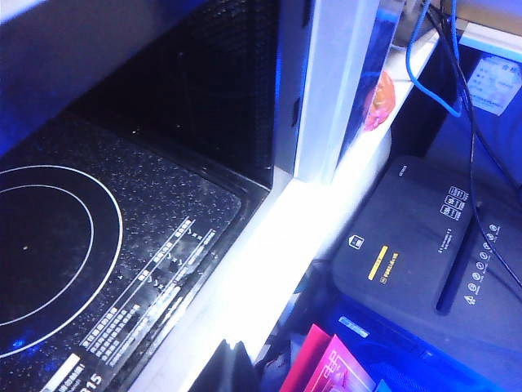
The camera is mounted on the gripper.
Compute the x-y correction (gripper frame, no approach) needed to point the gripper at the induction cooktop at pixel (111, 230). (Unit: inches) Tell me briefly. It's 4.3 in to the left and 3.0 in down.
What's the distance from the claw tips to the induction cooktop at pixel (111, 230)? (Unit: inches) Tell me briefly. 8.3 in.
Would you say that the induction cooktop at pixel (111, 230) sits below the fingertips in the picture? No.
